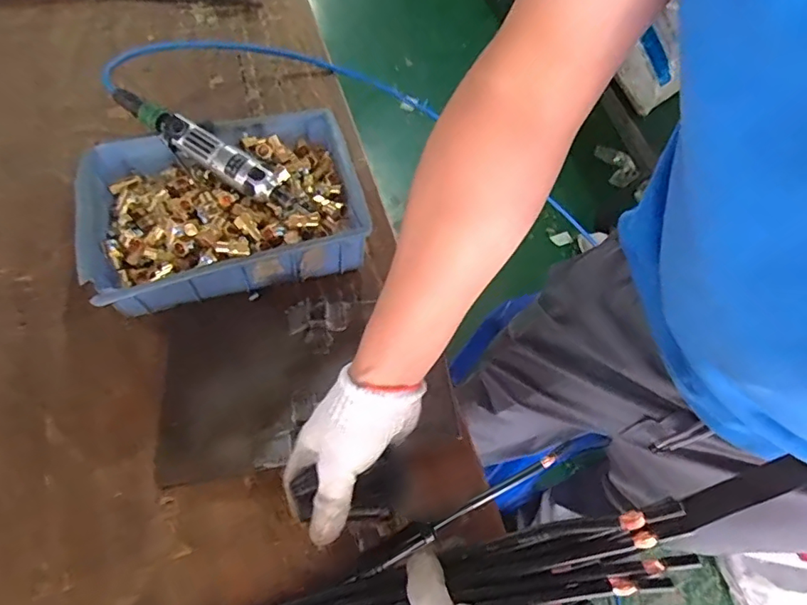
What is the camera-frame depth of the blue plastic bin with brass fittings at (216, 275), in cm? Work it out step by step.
Edges: (74, 244), (359, 181)
Actual size across the view ≈ 34.2 cm
Apparent size = √((359 - 74)² + (244 - 181)²) = 292 px
Focal length ≈ 520 px
Depth = focal length × actual size / apparent size = 520 × 34.2 / 292 = 60.9 cm
